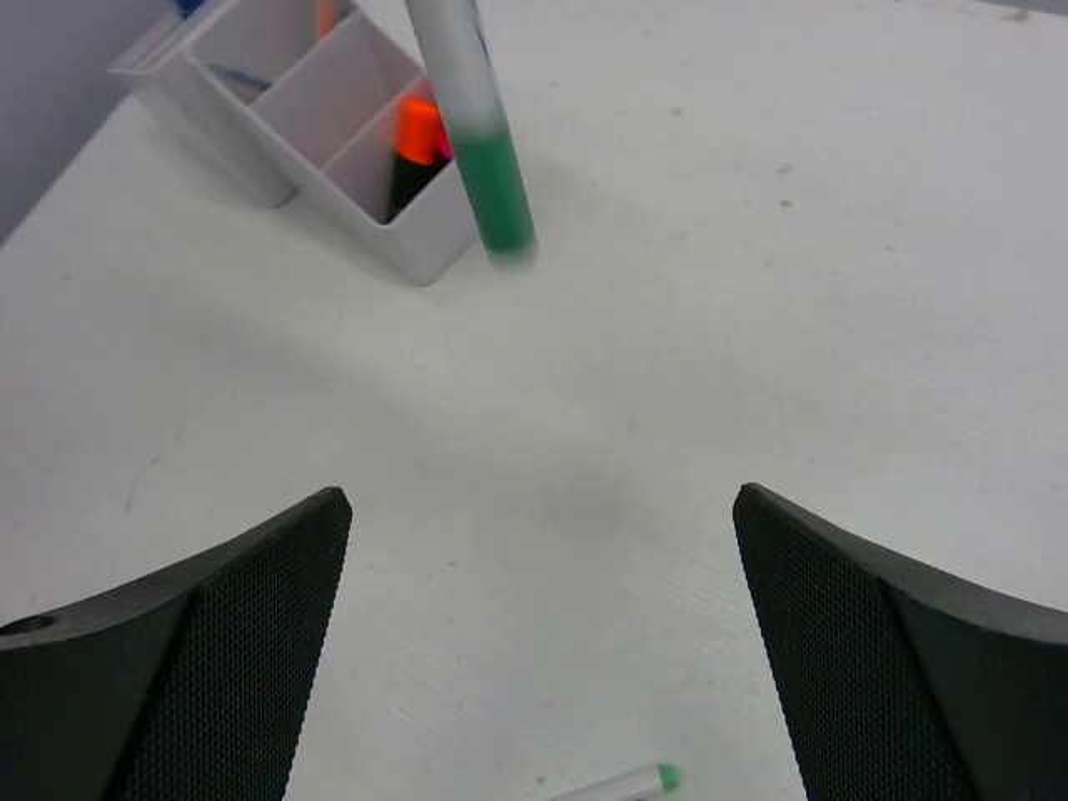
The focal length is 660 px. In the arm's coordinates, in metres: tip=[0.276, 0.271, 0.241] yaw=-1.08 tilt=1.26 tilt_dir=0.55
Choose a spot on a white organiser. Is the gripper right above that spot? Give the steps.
White organiser: at (276, 104)
Going straight down, the gripper lands at: (624, 596)
Gap right in the image ≈ -0.188 m
Gap up in the image ≈ 0.278 m
Image right, in the arm's axes = (cos(yaw), sin(yaw)) = (cos(-1.08), sin(-1.08)) = (0.471, -0.882)
Image up, in the arm's axes = (-sin(yaw), cos(yaw)) = (0.882, 0.471)
Move = gap right × image right + gap up × image up = -0.188 × (0.471, -0.882) + 0.278 × (0.882, 0.471) = (0.157, 0.297) m
Goal = tip + move = (0.276, 0.271) + (0.157, 0.297) = (0.433, 0.568) m
Distance to move = √(0.157² + 0.297²) = 0.336 m
Lined up (within 0.02 m)? 0.336 ≥ 0.02, so no
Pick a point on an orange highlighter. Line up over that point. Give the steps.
Orange highlighter: at (418, 127)
Going straight down, the gripper lands at: (624, 596)
Gap right in the image ≈ -0.106 m
Gap up in the image ≈ 0.270 m
Image right, in the arm's axes = (cos(yaw), sin(yaw)) = (cos(-1.08), sin(-1.08)) = (0.471, -0.882)
Image up, in the arm's axes = (-sin(yaw), cos(yaw)) = (0.882, 0.471)
Move = gap right × image right + gap up × image up = -0.106 × (0.471, -0.882) + 0.270 × (0.882, 0.471) = (0.188, 0.221) m
Goal = tip + move = (0.276, 0.271) + (0.188, 0.221) = (0.464, 0.492) m
Distance to move = √(0.188² + 0.221²) = 0.290 m
Lined up already (within 0.02 m)? 0.290 ≥ 0.02, so no
